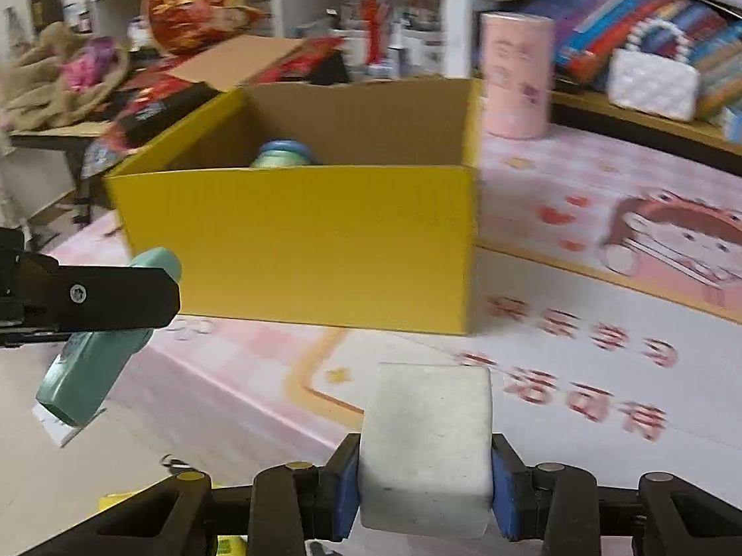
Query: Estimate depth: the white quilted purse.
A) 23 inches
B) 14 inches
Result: A) 23 inches
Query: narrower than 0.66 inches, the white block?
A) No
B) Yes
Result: A) No
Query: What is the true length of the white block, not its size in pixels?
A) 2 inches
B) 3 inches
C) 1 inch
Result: A) 2 inches
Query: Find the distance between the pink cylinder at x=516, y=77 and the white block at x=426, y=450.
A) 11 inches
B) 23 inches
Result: B) 23 inches
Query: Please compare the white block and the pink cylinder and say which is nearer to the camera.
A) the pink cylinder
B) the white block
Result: B) the white block
